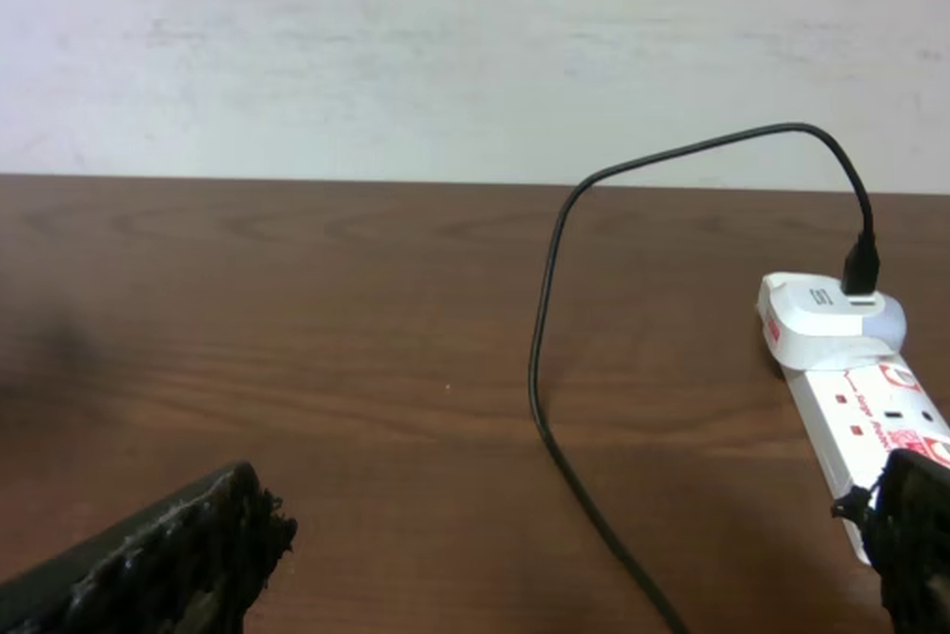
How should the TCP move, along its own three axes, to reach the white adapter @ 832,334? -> Right: 5.6in, down: 3.1in, forward: 8.2in
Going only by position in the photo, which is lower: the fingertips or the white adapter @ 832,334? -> The fingertips
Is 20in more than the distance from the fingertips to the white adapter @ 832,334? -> Yes
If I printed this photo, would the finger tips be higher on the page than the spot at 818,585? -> Yes
